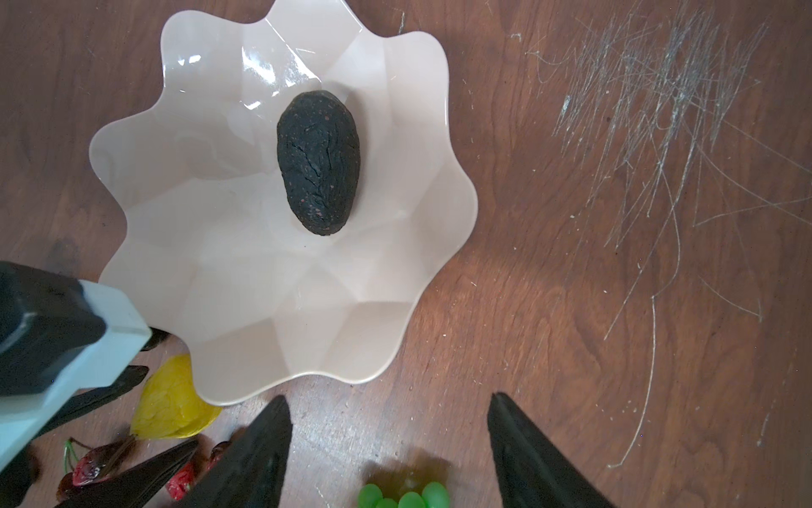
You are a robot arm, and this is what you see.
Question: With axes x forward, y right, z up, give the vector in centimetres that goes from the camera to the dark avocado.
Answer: (18.2, -4.4, 5.1)

